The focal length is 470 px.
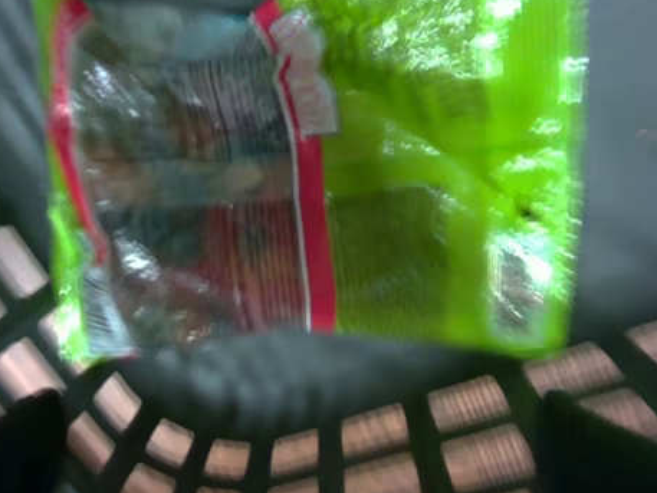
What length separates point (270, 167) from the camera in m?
0.146

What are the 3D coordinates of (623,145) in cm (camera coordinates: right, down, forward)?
(9.7, -3.3, 16.1)

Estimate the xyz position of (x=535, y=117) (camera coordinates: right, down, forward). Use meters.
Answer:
(0.062, -0.039, 0.147)

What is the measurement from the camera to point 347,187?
15.0 cm

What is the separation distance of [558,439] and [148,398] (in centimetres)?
16.2

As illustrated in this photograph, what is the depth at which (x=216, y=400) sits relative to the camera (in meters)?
0.201

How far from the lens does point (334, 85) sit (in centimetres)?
14.3

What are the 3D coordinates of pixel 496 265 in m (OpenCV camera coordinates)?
(0.056, 0.006, 0.162)

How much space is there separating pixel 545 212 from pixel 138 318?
0.139 metres

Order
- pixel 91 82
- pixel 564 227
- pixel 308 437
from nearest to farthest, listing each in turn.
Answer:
pixel 91 82 < pixel 564 227 < pixel 308 437

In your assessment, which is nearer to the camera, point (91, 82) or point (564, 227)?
point (91, 82)

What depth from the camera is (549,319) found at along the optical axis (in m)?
0.168

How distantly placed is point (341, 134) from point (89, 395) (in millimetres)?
132

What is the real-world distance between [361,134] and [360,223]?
28mm

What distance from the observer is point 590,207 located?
169 mm

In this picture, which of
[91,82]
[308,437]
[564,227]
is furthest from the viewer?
[308,437]

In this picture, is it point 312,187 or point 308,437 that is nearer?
point 312,187

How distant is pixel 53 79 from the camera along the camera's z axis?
0.448ft

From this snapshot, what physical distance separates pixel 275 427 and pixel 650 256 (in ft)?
0.514

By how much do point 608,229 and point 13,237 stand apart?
21.3 centimetres

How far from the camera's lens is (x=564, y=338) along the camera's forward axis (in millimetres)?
174

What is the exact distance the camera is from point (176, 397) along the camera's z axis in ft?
0.647
